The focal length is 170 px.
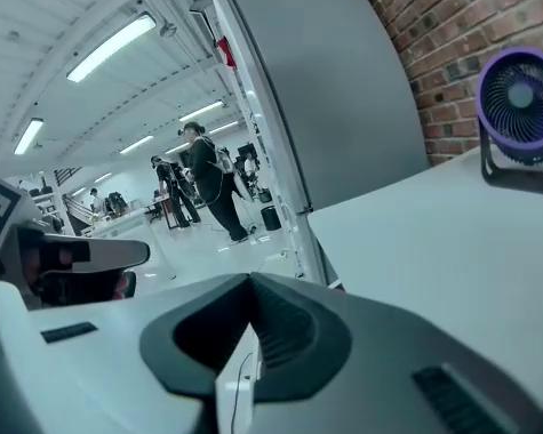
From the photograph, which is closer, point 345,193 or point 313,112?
point 313,112

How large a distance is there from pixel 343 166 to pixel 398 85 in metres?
0.348

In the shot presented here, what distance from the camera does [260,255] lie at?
5.382 feet

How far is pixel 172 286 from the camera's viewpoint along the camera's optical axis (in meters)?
1.499

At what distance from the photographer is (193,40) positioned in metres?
1.522

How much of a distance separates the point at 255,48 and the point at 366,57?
1.144ft

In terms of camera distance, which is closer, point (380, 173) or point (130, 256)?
point (130, 256)

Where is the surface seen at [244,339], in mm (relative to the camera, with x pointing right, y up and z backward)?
(-132, -676, -862)

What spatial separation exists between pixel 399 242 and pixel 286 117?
40.7 centimetres

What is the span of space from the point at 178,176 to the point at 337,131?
298.9cm

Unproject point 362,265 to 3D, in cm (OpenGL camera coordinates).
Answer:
(10.1, -5.5, -18.4)

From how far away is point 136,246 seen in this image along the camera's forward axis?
0.146 metres

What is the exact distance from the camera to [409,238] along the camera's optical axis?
0.188 meters

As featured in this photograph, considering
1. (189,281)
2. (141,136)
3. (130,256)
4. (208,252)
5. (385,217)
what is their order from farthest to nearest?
(141,136) > (208,252) > (189,281) > (385,217) > (130,256)

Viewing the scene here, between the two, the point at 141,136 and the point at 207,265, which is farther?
the point at 141,136

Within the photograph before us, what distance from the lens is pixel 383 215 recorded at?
254mm

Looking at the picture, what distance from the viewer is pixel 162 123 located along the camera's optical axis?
2876mm

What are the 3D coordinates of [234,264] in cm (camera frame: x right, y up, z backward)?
(-33.8, -45.4, -161.2)

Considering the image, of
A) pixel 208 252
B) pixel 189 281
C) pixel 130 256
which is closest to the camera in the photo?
pixel 130 256

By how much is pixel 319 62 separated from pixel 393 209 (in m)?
0.449

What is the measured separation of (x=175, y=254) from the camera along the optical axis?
2.200 metres

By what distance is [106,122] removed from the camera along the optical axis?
2.235 meters

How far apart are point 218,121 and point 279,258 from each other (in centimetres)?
334.0
